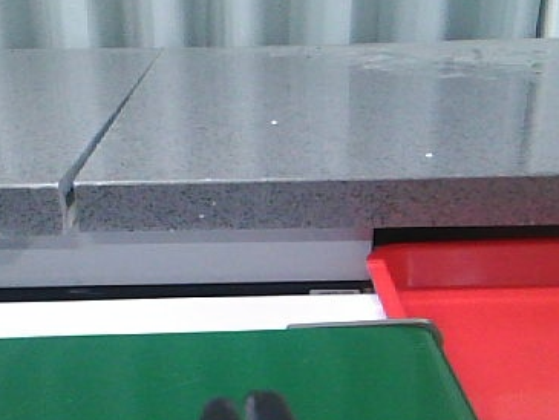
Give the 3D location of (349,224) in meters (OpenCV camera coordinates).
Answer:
(0.050, 0.011, 0.541)

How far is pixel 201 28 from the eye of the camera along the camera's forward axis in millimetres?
1108

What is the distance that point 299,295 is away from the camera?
1.883 feet

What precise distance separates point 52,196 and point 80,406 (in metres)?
0.230

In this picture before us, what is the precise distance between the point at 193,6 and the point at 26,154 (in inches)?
22.16

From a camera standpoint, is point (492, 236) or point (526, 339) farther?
point (492, 236)

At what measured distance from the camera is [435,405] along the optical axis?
0.327 meters

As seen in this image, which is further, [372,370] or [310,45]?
[310,45]

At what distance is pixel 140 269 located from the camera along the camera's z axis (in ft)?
1.841

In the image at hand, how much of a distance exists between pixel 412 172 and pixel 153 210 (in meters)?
0.185

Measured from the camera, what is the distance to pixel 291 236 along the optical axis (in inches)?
21.84

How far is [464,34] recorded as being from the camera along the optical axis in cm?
112.1

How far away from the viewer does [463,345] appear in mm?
494

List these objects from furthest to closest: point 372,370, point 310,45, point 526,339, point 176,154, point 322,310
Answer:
point 310,45, point 176,154, point 322,310, point 526,339, point 372,370

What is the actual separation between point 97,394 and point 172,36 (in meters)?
0.823

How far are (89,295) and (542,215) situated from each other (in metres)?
0.335

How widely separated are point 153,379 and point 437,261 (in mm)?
281

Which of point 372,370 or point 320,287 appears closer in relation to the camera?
point 372,370

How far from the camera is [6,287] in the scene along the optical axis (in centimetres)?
56.3

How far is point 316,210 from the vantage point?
53.6 cm

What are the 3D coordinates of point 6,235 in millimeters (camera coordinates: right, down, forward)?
(-195, 18, 530)

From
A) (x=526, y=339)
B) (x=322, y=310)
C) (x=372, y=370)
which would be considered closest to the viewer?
(x=372, y=370)

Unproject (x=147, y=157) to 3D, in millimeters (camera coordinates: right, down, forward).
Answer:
(-102, -41, 579)
